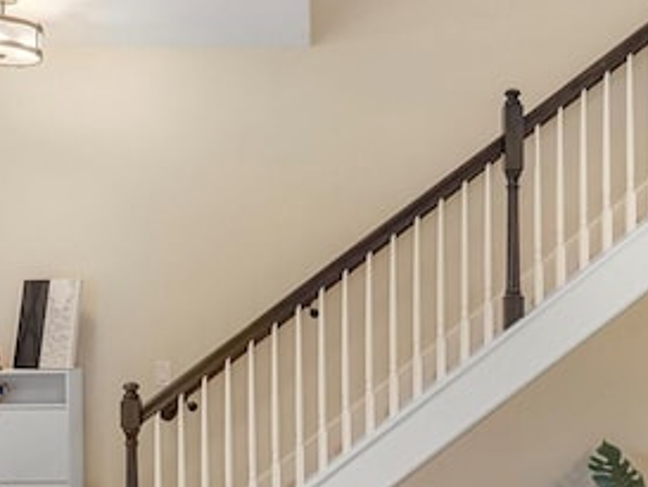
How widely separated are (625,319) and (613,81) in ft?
4.87

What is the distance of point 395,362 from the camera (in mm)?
4749

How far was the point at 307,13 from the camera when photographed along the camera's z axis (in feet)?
15.0

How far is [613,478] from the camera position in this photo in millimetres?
3624

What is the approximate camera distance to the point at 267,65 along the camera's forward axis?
16.9 ft

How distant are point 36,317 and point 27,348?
0.54 ft

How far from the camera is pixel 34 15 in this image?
455 centimetres

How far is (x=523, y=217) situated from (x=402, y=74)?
3.17ft

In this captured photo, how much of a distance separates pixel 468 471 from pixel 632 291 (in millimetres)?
978

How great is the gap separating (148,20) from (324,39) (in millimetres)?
974

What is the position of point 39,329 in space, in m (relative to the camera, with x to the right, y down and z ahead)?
(-1.46, 0.44, 4.95)

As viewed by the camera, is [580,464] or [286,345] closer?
[580,464]

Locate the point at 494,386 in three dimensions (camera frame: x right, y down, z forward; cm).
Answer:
(69, 57, 388)

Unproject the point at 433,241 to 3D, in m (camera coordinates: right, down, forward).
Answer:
(0.55, -0.01, 4.92)

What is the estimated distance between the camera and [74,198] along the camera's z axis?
16.8 ft

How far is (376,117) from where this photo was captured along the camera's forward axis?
16.8 feet

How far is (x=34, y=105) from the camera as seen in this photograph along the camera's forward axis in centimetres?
516

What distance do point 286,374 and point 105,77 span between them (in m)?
1.82

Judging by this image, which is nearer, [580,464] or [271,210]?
[580,464]

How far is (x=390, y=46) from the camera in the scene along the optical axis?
5.15 meters

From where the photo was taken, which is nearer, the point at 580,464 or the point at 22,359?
the point at 580,464
